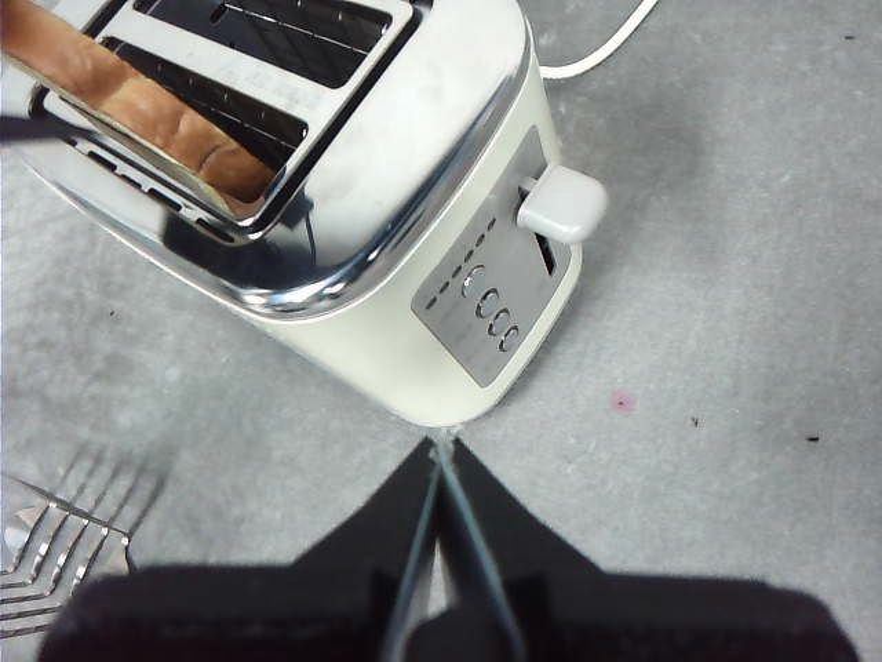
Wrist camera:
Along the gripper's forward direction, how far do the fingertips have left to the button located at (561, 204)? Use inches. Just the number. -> 4.9
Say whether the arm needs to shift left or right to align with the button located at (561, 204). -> right
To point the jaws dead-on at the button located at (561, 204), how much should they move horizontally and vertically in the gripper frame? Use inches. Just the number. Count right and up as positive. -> [1.7, 1.2]
